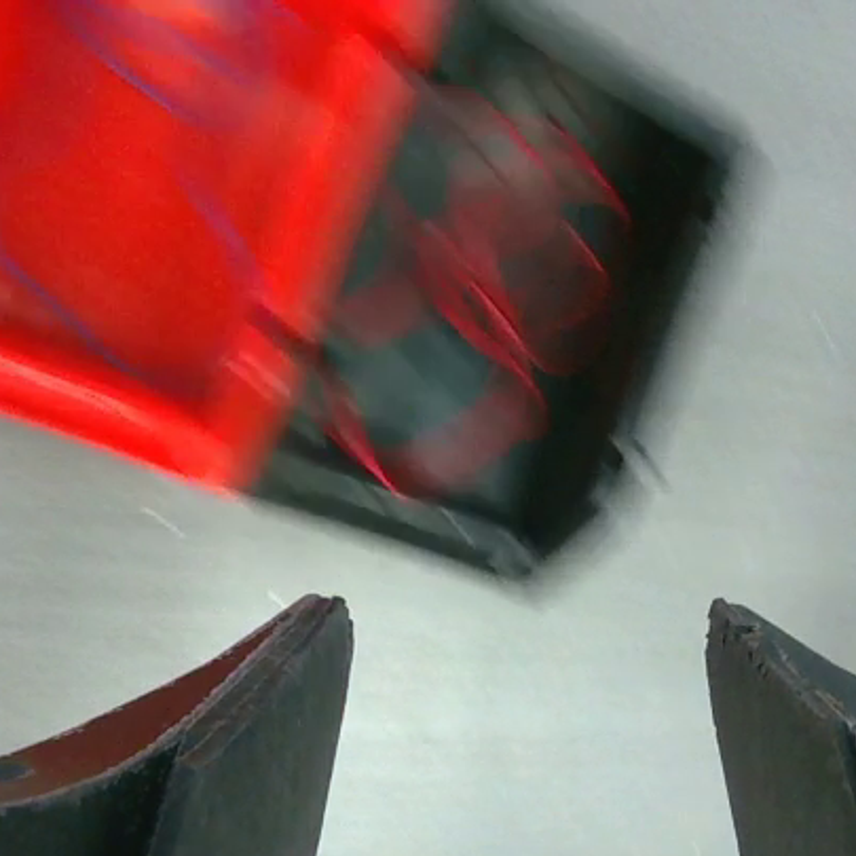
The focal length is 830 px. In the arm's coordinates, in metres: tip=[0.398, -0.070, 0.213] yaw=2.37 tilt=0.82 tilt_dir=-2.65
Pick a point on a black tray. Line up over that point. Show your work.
Black tray: pixel (662, 157)
Going straight down, the gripper lands at: (395, 517)
Gap right in the picture ≈ 0.095 m
Gap up in the picture ≈ 0.129 m
Picture right, in the arm's axes = (cos(yaw), sin(yaw)) = (cos(2.37), sin(2.37)) = (-0.717, 0.697)
Picture up, in the arm's axes = (-sin(yaw), cos(yaw)) = (-0.697, -0.717)
Move = gap right * picture right + gap up * picture up = 0.095 * (-0.717, 0.697) + 0.129 * (-0.697, -0.717) = (-0.158, -0.026) m
Target = tip + move = (0.398, -0.070) + (-0.158, -0.026) = (0.240, -0.096) m
Length of the move = sqrt((-0.158)^2 + (-0.026)^2) = 0.160 m
Already lined up (within 0.02 m)? 0.160 >= 0.02, so no
